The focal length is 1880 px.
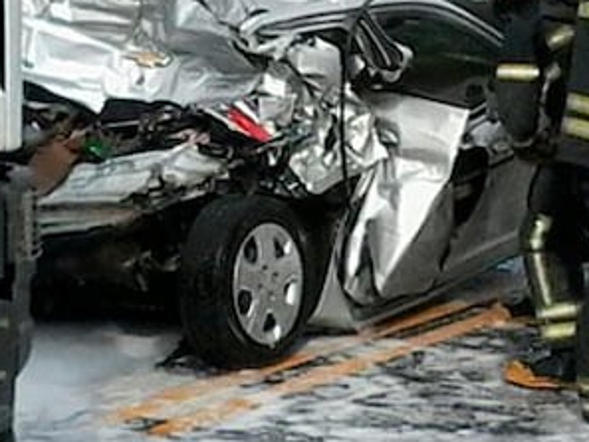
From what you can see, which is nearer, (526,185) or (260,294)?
(260,294)

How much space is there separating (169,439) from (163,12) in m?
2.07

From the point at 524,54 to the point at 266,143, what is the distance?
102 centimetres

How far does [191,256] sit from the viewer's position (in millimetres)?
6744

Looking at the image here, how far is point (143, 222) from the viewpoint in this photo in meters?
6.93

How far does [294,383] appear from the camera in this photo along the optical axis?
6941mm

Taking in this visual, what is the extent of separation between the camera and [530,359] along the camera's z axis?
289 inches

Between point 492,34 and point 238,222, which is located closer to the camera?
point 238,222

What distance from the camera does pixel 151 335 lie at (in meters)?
7.61

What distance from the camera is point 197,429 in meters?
6.28

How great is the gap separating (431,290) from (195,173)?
153 centimetres

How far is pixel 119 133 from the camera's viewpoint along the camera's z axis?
7044mm

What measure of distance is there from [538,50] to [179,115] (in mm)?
1355

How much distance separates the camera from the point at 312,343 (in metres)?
7.58

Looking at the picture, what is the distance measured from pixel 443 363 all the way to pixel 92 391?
1.43 meters

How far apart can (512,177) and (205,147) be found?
1.77m

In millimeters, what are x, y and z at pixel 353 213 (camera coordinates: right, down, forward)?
(235, -32, 7426)

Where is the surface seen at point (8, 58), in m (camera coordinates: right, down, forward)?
(-0.69, -0.39, 4.52)

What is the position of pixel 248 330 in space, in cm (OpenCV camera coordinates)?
(-17, 40, 694)

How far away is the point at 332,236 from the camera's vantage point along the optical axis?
743 cm
